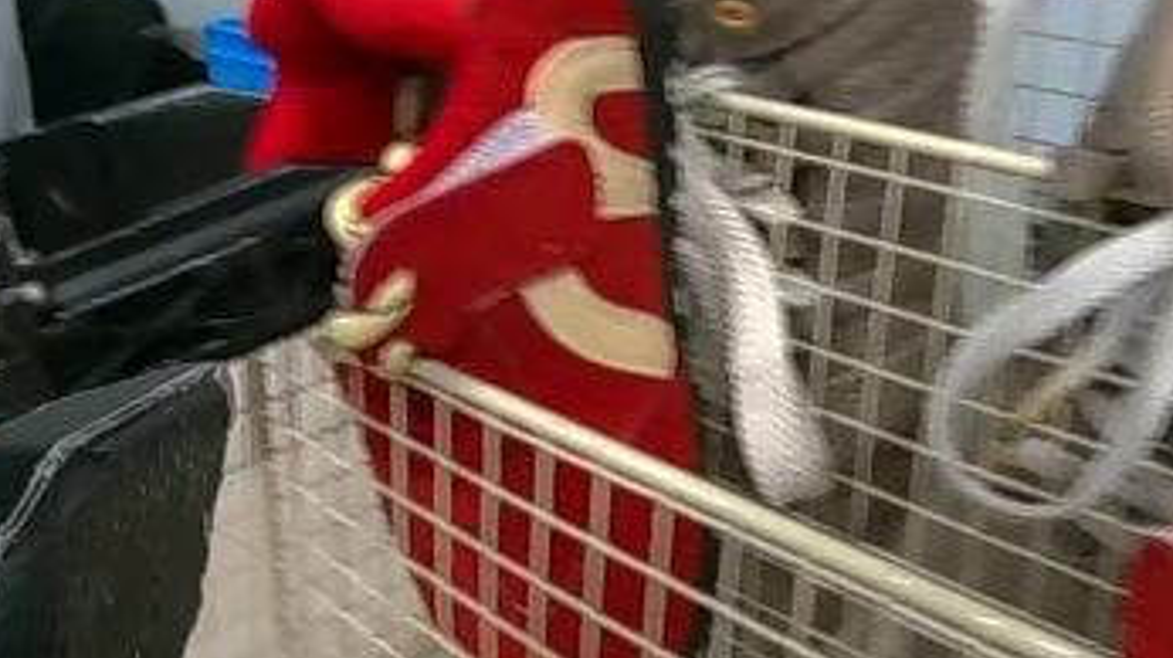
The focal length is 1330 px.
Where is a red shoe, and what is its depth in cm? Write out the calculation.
Location: (506, 242)
Edge pixels: (329, 326), (677, 301)
Apparent size = √((677 − 329)² + (326 − 301)²) = 349 px
True size ≈ 6.0 cm
Depth = focal length × true size / apparent size = 1330 × 6.0 / 349 = 22.9 cm
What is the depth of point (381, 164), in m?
0.23
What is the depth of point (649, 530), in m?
0.22
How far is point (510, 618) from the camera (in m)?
0.24
